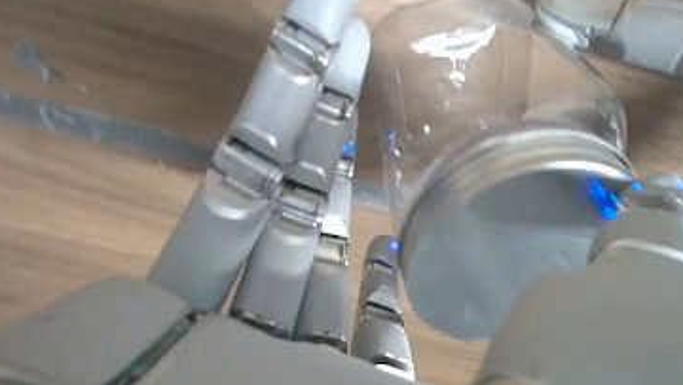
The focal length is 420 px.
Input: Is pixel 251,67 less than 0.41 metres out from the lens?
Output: yes
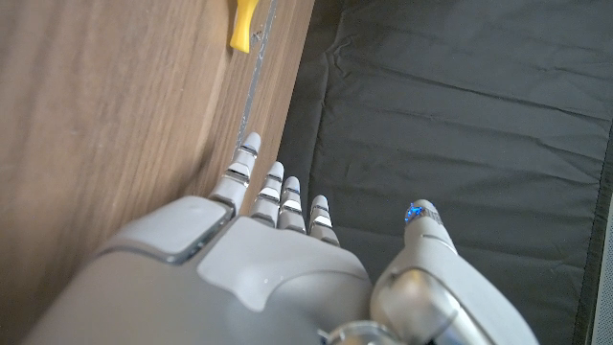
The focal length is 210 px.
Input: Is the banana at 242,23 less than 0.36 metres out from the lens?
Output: yes
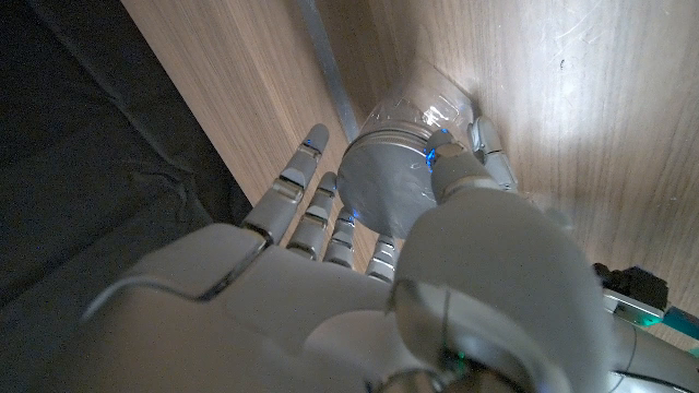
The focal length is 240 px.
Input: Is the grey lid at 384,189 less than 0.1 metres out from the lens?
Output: no
